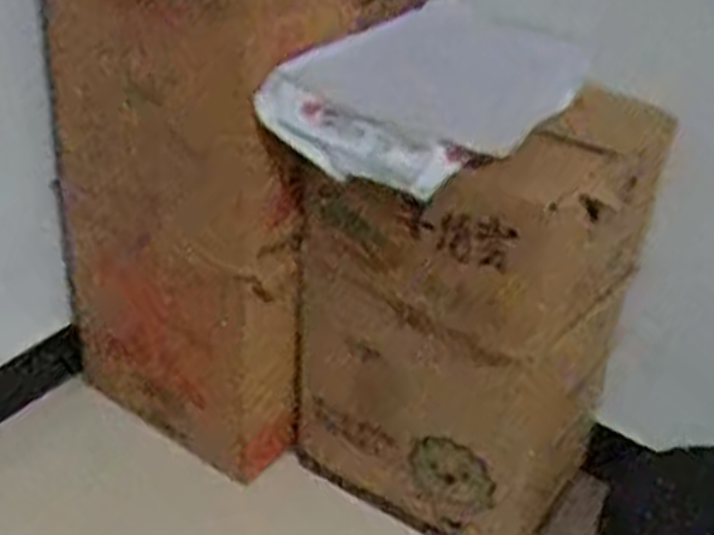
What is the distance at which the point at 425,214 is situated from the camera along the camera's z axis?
1.150 m

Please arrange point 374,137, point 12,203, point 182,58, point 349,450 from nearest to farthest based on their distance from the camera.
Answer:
point 374,137 → point 182,58 → point 349,450 → point 12,203

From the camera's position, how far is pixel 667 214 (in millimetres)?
1311

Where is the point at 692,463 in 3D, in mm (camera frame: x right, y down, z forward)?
(382, 224, 1241)

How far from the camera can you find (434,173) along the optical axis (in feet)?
3.673

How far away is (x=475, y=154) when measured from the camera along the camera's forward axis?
1.106 m

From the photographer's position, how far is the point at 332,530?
144.1cm

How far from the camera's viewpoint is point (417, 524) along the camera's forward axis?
4.573 ft

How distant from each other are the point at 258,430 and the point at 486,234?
49.5 cm

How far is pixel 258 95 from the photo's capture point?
3.947 ft

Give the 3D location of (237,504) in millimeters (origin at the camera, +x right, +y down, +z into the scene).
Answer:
(-160, 317, 1487)

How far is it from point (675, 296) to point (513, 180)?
49.1 centimetres

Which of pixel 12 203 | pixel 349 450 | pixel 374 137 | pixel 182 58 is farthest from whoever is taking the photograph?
pixel 12 203

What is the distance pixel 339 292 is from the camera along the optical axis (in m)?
1.304

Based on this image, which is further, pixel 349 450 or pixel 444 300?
pixel 349 450

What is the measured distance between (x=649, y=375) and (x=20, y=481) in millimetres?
942

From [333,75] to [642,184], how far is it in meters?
0.364

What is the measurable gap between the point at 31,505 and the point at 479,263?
74.0 cm

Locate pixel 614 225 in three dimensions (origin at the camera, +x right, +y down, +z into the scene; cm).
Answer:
(28.6, -4.7, 121.6)

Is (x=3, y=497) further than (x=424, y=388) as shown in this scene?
Yes

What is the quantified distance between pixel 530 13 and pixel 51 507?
901mm

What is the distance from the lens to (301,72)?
1.161 meters

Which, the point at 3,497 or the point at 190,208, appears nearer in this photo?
the point at 190,208
